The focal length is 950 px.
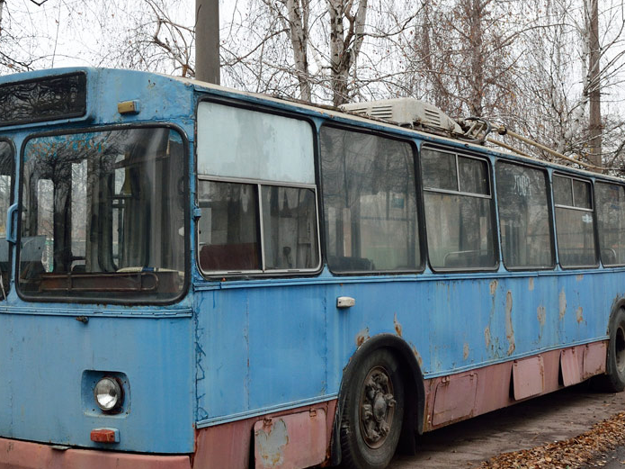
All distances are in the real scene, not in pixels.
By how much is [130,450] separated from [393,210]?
10.5 feet

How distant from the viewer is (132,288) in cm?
539

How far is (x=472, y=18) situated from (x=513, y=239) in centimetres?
935

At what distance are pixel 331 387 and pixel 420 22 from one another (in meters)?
11.7

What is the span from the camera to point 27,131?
5.91 m

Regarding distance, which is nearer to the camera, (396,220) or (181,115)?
(181,115)

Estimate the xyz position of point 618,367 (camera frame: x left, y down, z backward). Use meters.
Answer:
(-3.98, 1.74, -12.61)

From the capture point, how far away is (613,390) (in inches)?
490

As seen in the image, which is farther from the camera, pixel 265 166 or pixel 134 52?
pixel 134 52

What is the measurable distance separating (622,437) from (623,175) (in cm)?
766

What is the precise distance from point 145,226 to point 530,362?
5689 millimetres

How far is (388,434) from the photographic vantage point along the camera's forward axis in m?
7.44

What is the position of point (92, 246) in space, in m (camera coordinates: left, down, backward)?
(1.30, 0.07, -5.55)

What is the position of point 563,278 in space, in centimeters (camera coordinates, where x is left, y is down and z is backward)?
(-281, 50, -1084)

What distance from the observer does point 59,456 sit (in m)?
5.44

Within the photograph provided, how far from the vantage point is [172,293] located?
5317 millimetres

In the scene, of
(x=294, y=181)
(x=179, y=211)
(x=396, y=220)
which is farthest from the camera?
(x=396, y=220)

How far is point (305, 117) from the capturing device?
6.60 m

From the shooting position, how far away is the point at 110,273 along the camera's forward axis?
18.0ft

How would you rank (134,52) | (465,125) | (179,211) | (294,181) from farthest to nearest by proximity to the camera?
(134,52) → (465,125) → (294,181) → (179,211)

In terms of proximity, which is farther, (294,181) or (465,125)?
(465,125)

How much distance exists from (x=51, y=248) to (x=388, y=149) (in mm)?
3039

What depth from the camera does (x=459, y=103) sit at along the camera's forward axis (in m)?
19.0
